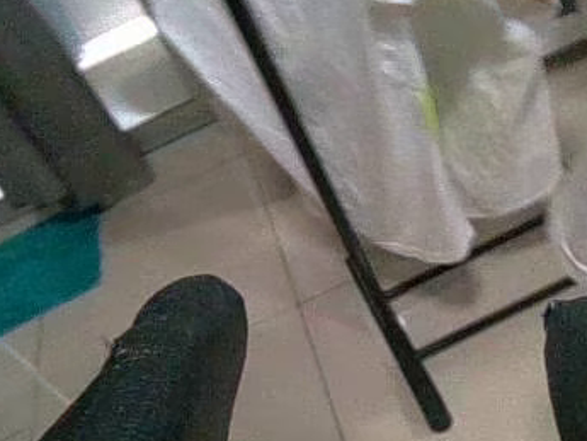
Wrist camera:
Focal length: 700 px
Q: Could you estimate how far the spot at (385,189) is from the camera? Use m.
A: Depth: 0.850 m.
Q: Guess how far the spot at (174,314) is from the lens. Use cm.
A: Roughly 8.7 cm.
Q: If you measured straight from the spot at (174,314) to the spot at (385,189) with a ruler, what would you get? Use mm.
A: 775 mm
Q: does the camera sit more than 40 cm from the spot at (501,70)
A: Yes.
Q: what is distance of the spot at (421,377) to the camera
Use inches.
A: 38.6 in.
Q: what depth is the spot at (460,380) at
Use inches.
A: About 38.5 in from the camera.
